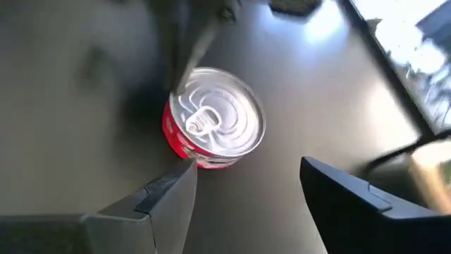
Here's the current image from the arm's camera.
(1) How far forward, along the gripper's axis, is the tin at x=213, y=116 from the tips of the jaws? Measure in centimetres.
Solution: Around 8.0 cm to go.
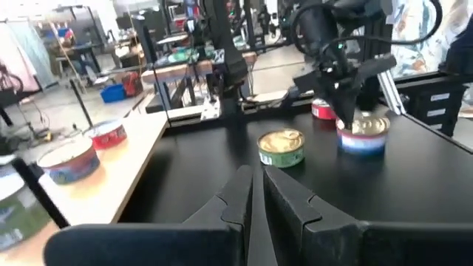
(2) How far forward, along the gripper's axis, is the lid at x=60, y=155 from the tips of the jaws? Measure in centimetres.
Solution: Around 26.8 cm to go.
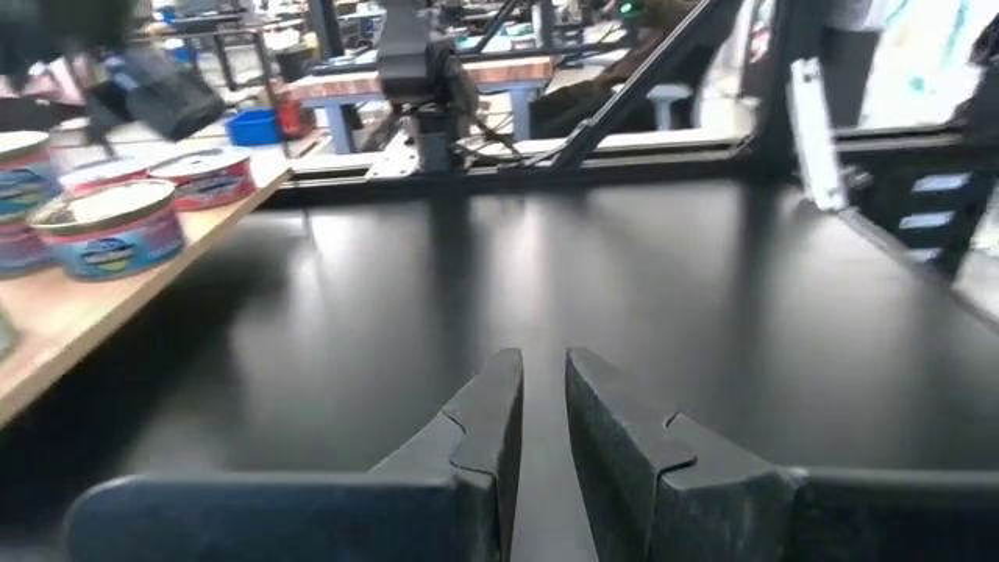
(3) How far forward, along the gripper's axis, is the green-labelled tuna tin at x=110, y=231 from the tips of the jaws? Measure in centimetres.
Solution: Around 22.2 cm to go.
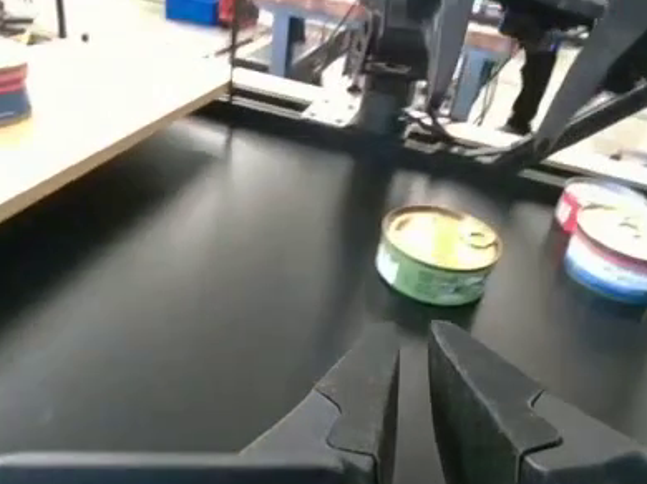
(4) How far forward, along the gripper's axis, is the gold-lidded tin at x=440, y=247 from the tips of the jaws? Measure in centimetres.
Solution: Around 26.1 cm to go.
